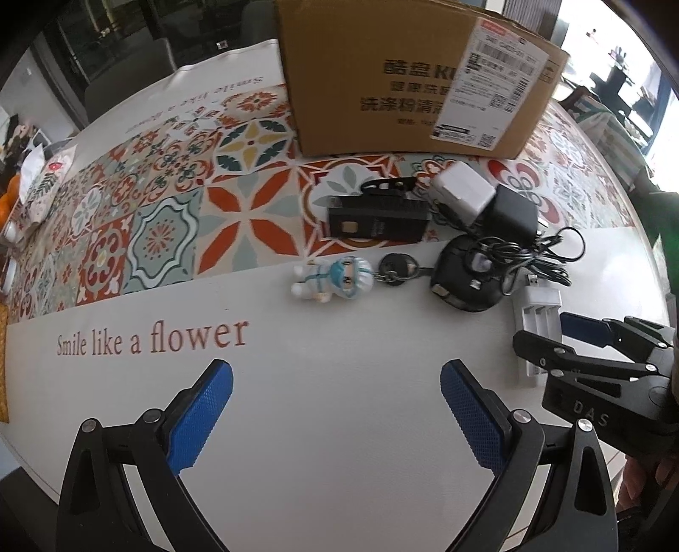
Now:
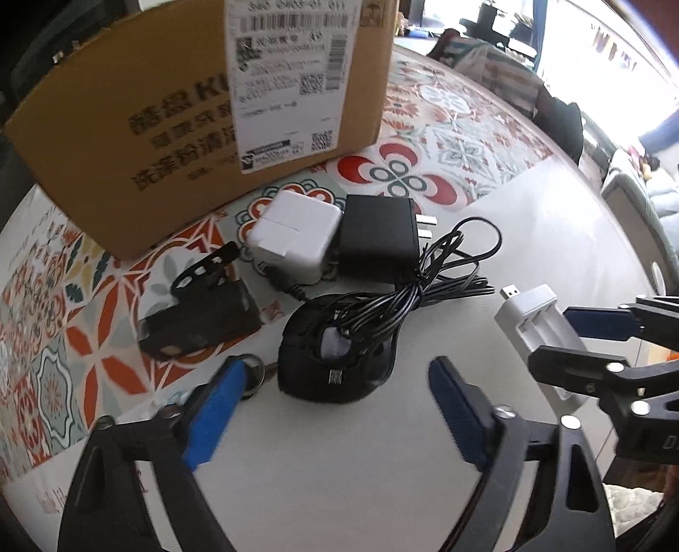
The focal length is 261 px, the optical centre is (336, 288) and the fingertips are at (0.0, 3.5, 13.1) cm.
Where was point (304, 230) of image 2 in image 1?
[474, 190]
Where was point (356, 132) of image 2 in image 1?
[508, 146]
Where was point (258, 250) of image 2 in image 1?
[439, 189]
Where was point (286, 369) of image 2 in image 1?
[446, 267]
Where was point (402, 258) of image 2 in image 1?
[527, 234]
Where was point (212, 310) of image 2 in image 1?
[404, 212]
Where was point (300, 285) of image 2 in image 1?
[463, 222]
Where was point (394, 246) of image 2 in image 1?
[525, 225]
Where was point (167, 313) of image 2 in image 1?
[364, 199]
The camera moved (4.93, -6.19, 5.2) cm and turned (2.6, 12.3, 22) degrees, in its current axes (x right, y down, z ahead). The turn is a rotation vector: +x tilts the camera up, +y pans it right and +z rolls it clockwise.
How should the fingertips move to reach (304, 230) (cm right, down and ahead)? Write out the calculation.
In image 1: (474, 190)
Lens distortion: too large to triangulate
Depth ≈ 13.7 cm
Right of the camera = (x - centre x) * depth / focal length = (304 - 336) * 13.7 / 261 = -1.7 cm
Down from the camera = (y - centre y) * depth / focal length = (230 - 288) * 13.7 / 261 = -3.0 cm
From the fingertips = (right, down, depth) - fingertips = (-1.7, -3.0, 13.7) - (0.0, 3.5, 13.1) = (-1.7, -6.5, 0.6) cm
Would closing now pinch that exact spot? no
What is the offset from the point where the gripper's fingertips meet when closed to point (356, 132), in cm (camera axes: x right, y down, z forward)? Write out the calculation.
In image 1: (508, 146)
Lens distortion: too large to triangulate
Depth ≈ 17.4 cm
Right of the camera ≈ 1.5 cm
Down from the camera ≈ -12.0 cm
From the fingertips = (right, down, depth) - fingertips = (1.5, -12.0, 17.4) - (0.0, 3.5, 13.1) = (1.5, -15.5, 4.3) cm
Would closing now pinch that exact spot? no
